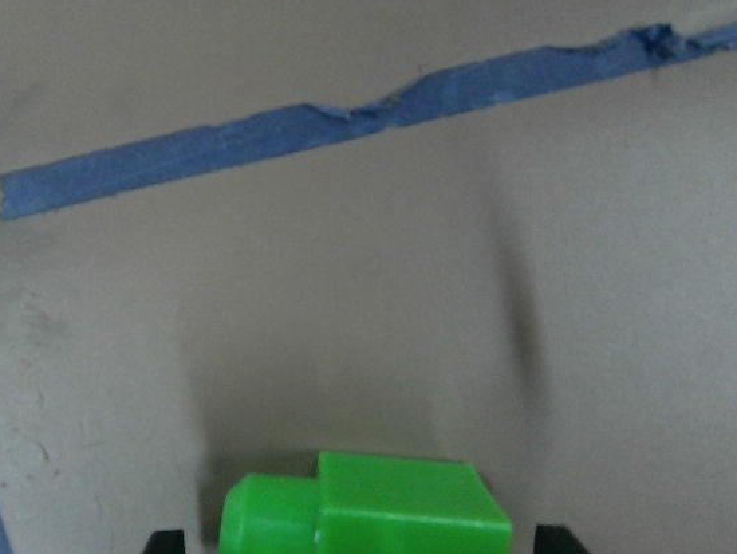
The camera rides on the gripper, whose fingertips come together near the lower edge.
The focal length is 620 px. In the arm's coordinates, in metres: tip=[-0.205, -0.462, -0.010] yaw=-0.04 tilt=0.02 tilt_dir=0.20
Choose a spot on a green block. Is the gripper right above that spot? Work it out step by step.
Green block: pixel (378, 550)
Spot straight below the gripper: (356, 546)
Gap right in the picture ≈ 0.000 m
Gap up in the picture ≈ 0.016 m
Picture right, in the arm's axes = (cos(yaw), sin(yaw)) = (cos(-0.04), sin(-0.04)) = (0.999, -0.040)
Picture up, in the arm's axes = (-sin(yaw), cos(yaw)) = (0.040, 0.999)
Move = gap right × picture right + gap up × picture up = 0.000 × (0.999, -0.040) + 0.016 × (0.040, 0.999) = (0.001, 0.016) m
Target = tip + move = (-0.205, -0.462) + (0.001, 0.016) = (-0.204, -0.446) m
Distance to move = √(0.001² + 0.016²) = 0.016 m
Lined up (within 0.02 m)? 0.016 < 0.02, so yes
